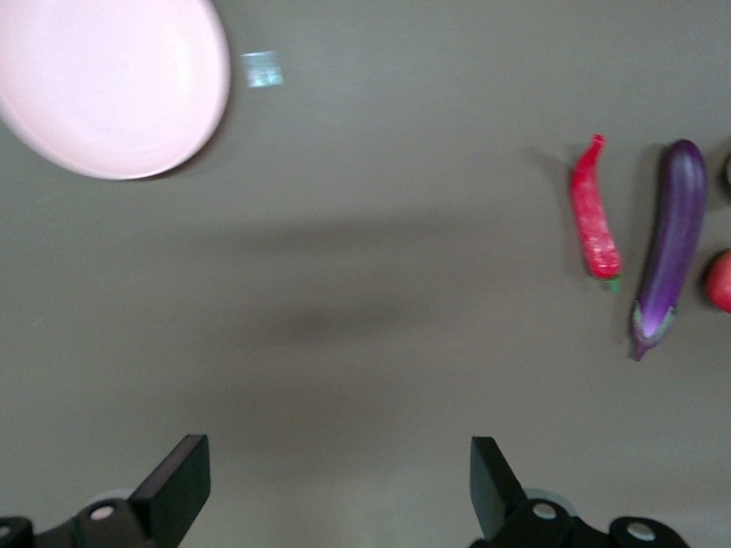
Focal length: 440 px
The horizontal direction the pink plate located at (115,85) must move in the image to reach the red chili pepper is right.
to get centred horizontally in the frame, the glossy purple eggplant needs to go left.
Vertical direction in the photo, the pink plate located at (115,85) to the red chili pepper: down.
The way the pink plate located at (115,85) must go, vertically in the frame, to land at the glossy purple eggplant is down.
